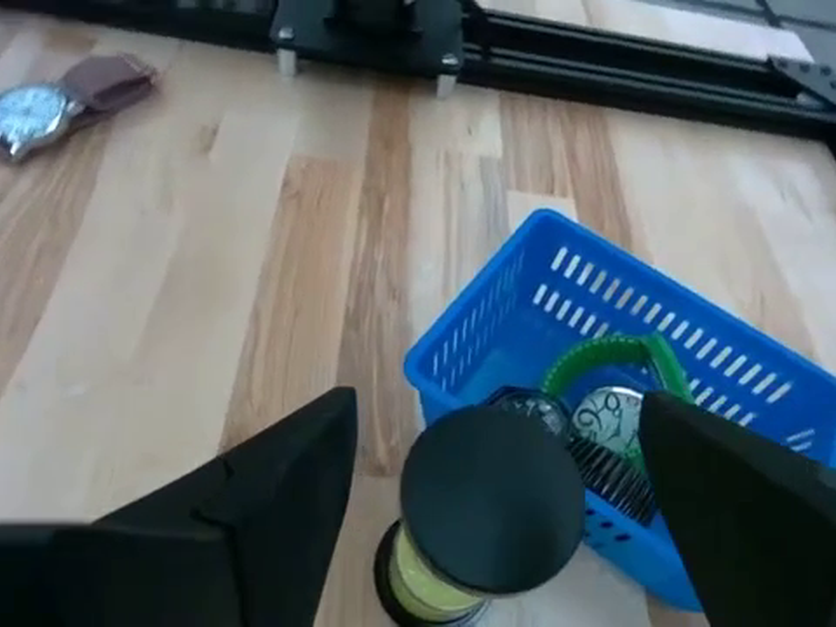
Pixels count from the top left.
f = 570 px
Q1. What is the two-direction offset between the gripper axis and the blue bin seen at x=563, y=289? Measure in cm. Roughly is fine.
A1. right by 5cm and down by 3cm

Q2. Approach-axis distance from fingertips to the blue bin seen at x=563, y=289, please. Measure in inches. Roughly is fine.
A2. about 7in

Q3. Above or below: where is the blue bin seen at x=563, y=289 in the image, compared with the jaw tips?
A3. above

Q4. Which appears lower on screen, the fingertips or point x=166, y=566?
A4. point x=166, y=566

